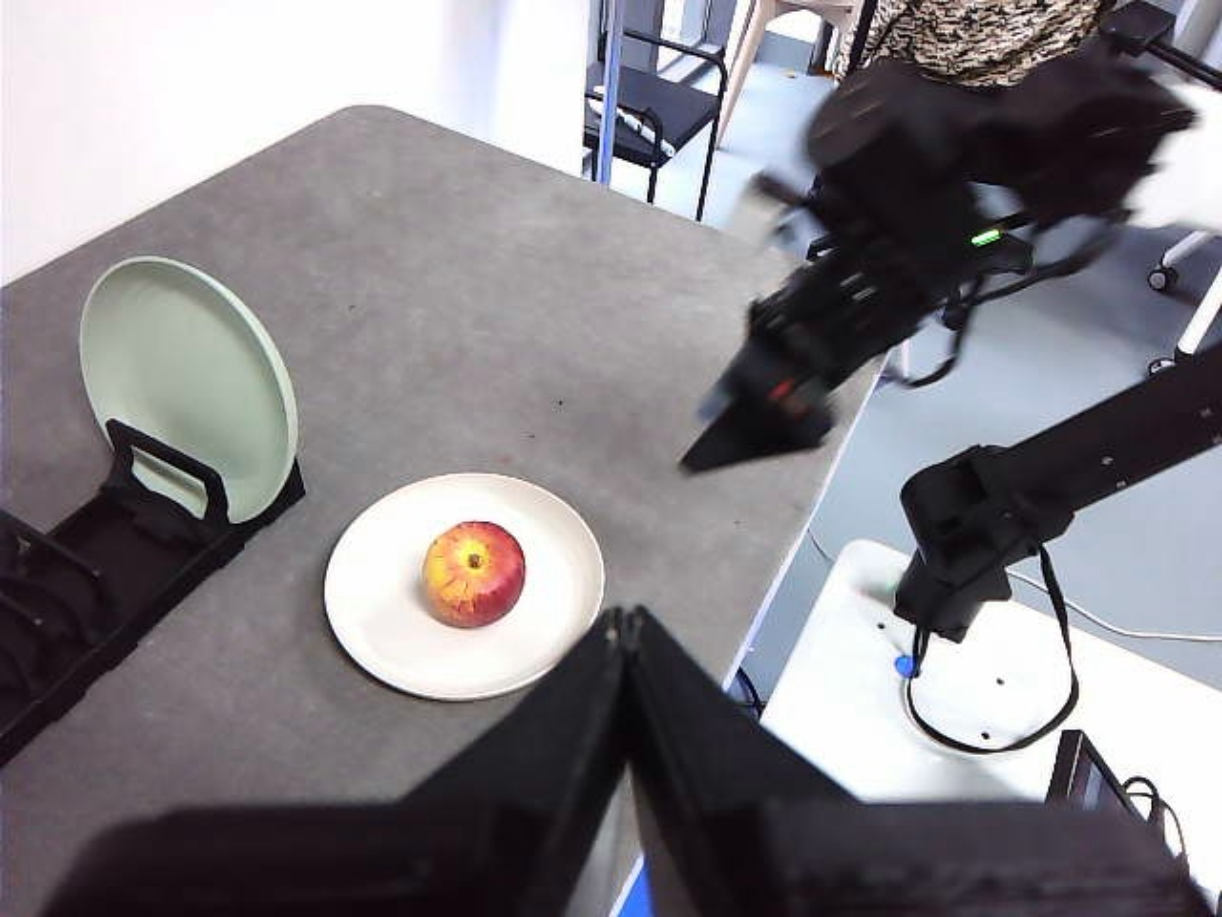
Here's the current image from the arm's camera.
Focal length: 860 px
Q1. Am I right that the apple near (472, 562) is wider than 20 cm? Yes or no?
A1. No

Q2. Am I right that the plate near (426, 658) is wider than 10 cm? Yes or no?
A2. Yes

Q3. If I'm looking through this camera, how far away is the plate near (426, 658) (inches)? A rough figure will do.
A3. 24 in

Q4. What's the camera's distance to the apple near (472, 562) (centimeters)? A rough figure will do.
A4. 61 cm

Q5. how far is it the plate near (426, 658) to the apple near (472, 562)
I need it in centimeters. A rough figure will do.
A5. 7 cm

